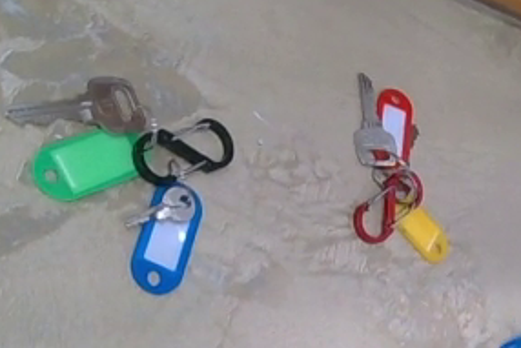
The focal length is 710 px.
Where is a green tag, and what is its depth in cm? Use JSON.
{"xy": [81, 164], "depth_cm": 26.4}
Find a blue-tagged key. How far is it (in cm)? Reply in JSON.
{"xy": [170, 223], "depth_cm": 28.6}
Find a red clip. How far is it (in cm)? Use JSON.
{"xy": [401, 192], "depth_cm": 38.5}
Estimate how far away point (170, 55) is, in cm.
30.5
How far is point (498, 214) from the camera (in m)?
0.452
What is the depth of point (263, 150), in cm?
33.0
